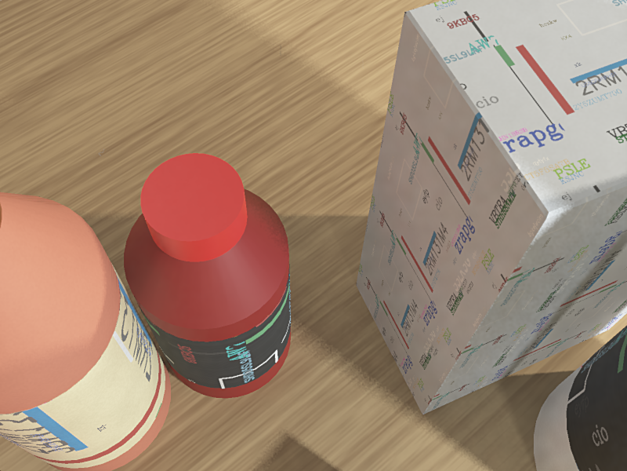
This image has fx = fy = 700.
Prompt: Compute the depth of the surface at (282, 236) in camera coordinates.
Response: 23.3 centimetres

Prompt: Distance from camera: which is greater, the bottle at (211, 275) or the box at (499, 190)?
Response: The bottle

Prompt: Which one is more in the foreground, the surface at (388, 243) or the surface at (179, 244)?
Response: The surface at (179, 244)

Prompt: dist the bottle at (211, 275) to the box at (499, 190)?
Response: 9.3 centimetres

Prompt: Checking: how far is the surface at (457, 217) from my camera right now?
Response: 18.7 centimetres

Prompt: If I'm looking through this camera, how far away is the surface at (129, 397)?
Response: 23.6 centimetres

